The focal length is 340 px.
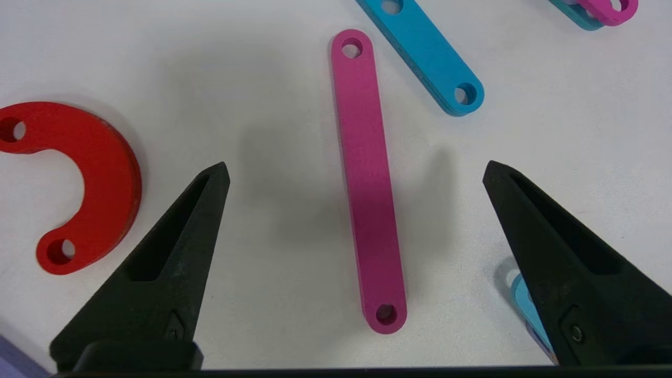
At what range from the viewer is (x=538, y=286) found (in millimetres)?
91

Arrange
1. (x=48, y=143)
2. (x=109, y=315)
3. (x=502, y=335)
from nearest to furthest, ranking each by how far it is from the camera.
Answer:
(x=109, y=315)
(x=48, y=143)
(x=502, y=335)

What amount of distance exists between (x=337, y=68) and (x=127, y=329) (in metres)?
0.117

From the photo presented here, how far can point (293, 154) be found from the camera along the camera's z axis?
146 millimetres

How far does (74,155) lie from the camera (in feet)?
0.427

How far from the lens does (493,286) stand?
0.151m

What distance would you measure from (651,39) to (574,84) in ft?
0.153

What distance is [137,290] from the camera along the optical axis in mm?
72

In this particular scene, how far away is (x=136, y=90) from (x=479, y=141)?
5.97 inches

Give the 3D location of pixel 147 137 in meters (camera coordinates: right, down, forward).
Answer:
(-0.078, -0.021, 0.141)

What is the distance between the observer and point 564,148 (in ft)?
0.516

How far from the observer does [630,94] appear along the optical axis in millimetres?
162

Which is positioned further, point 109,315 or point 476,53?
point 476,53

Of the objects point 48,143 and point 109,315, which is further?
point 48,143

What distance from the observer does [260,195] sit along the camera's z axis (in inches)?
5.66

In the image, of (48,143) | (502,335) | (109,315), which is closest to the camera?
(109,315)

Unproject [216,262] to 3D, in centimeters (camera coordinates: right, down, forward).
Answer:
(-4.9, 3.2, 14.1)

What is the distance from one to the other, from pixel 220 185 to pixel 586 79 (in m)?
0.173

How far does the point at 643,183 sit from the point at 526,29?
9.2cm

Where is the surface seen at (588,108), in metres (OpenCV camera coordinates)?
(0.122, -0.037, 0.159)

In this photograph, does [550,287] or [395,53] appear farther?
[395,53]

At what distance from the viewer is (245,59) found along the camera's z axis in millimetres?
147

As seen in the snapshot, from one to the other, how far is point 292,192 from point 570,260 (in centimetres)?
10.0
